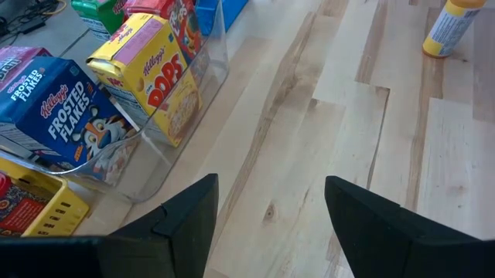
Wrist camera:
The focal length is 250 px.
**is the yellow bin near column 65, row 212 more right than the gripper fingers
Return a boolean.**
False

**gripper has to go left to reach the orange-capped bottle near column 450, row 25? Return a boolean.**
False

**How far must the end effector move forward until its tips are level with the orange-capped bottle near column 450, row 25, in cm?**
22.2

